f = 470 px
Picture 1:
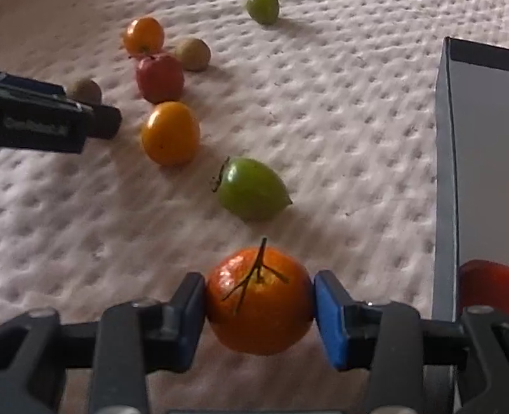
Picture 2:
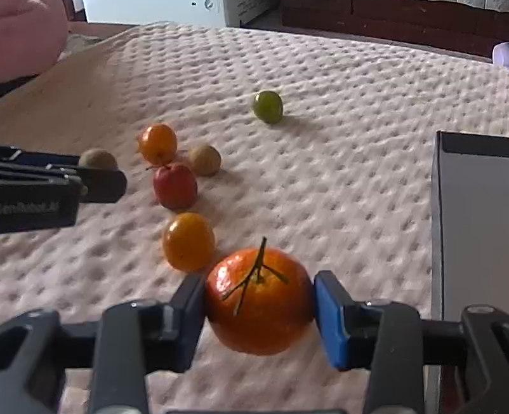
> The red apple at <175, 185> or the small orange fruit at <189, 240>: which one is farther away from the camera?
red apple
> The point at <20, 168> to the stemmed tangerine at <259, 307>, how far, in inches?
4.9
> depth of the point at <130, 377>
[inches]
2.7
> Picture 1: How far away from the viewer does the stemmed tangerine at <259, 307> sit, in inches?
5.0
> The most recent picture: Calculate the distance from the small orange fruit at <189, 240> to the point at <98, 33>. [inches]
21.2
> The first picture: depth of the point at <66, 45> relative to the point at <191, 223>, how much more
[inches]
4.9
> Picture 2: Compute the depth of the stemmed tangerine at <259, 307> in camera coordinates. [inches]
5.0
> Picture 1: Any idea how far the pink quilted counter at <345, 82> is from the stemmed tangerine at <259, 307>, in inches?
8.5
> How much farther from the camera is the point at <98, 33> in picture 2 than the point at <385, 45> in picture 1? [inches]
13.2
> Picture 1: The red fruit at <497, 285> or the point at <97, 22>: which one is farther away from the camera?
point at <97, 22>
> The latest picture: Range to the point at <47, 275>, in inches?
11.1
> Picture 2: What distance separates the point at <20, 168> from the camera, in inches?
7.3
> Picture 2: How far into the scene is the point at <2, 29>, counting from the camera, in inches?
17.7
